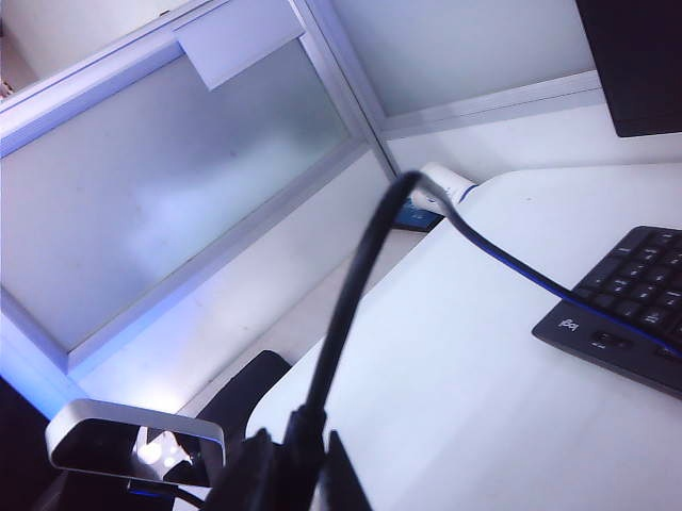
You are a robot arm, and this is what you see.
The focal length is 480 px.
Which one's nearer, the surface at (447, 20) or the surface at (395, 80)? surface at (447, 20)
Which one's nearer, the surface at (663, 385) or the surface at (143, 152)? surface at (663, 385)
Which one's nearer, the surface at (610, 437) or the surface at (112, 23)? surface at (610, 437)
camera to the surface at (375, 377) distance pls
In centimeters, please. 45
